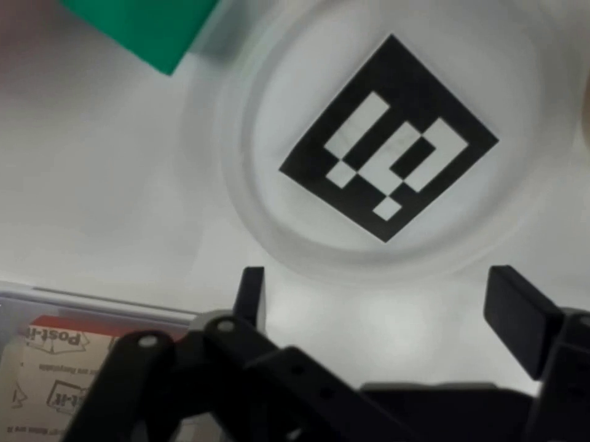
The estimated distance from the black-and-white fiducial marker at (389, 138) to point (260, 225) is 57 millimeters.
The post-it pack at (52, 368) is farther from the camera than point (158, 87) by 27 millimeters.
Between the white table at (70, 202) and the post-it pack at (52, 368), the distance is 63 millimeters.
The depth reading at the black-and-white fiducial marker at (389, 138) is 154 millimeters.
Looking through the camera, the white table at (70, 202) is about 160 millimeters away.
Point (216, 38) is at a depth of 133 millimeters.
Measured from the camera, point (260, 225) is 170 millimeters away.
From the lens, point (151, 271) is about 179 millimeters away.
